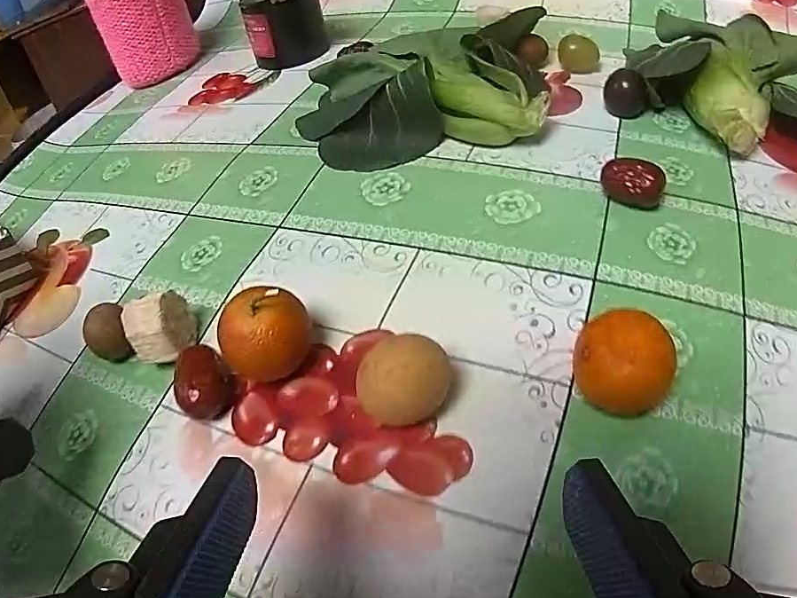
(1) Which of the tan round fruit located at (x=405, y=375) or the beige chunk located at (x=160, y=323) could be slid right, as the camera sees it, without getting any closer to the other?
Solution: The tan round fruit
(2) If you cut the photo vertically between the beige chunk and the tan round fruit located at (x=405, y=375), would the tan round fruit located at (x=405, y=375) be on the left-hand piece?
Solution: No
